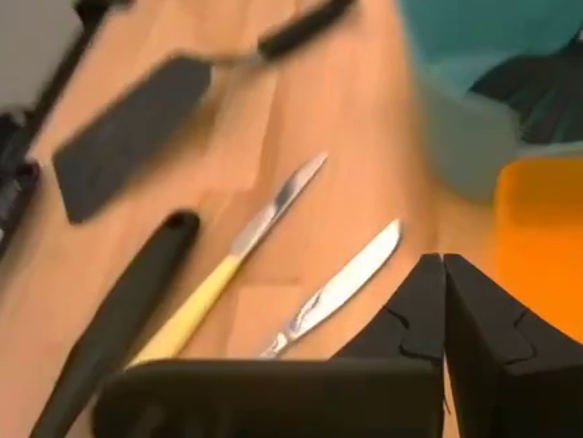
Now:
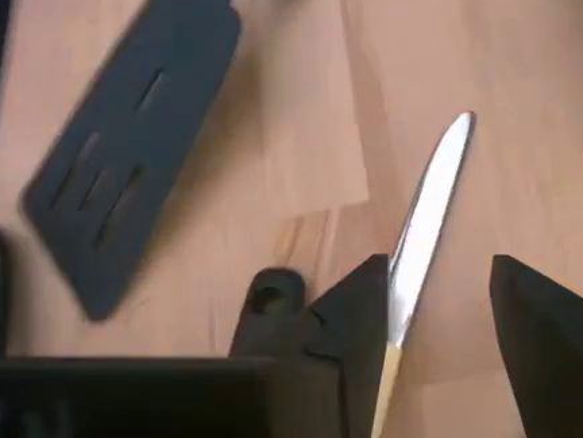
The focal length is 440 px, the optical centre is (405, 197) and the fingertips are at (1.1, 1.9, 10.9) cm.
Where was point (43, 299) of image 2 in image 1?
[48, 207]
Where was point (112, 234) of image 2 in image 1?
[100, 180]
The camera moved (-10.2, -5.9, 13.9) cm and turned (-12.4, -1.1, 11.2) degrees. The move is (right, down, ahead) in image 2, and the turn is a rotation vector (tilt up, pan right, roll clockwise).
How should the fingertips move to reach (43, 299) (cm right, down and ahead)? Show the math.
Match in image 1: (48, 207)
Lens distortion: small
Corrected for the turn = (48, 207) rotated by (12.4, 1.1, -11.2) degrees = (61, 180)
Parallax in y = 180 - 299 = -119 px
Pixels from centre = 180 - 197 = -17 px
Depth = (focal length × move down - pixels from centre × move ahead) / parallax = (440 × (-5.9) - (-17) × 13.9) / (-119) = (-2596 - (-236.3)) / (-119) = -2359.7 / (-119) = 19.8 cm
Right of the camera ≈ -16.5 cm
Down from the camera ≈ 4.7 cm
From the fingertips = (right, down, depth) - fingertips = (-16.5, 4.7, 19.8) - (1.1, 1.9, 10.9) = (-17.6, 2.8, 8.9) cm
If I closed now, would that point be between the fingertips? no
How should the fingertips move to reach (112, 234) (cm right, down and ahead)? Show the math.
Match in image 1: (100, 180)
Lens distortion: small
Corrected for the turn = (100, 180) rotated by (12.4, 1.1, -11.2) degrees = (100, 144)
Parallax in y = 144 - 234 = -90 px
Pixels from centre = 144 - 197 = -53 px
Depth = (focal length × move down - pixels from centre × move ahead) / parallax = (440 × (-5.9) - (-53) × 13.9) / (-90) = (-2596 - (-736.7)) / (-90) = -1859.3 / (-90) = 20.7 cm
Right of the camera = (x - centre x) × depth / focal length = (112 - 405) × 20.7 / 440 = -13.8 cm
Down from the camera = (y - centre y) × depth / focal length = (234 - 197) × 20.7 / 440 = 1.7 cm
From the fingertips = (right, down, depth) - fingertips = (-13.8, 1.7, 20.7) - (1.1, 1.9, 10.9) = (-14.9, -0.2, 9.8) cm
If I closed now, would that point be between the fingertips? no
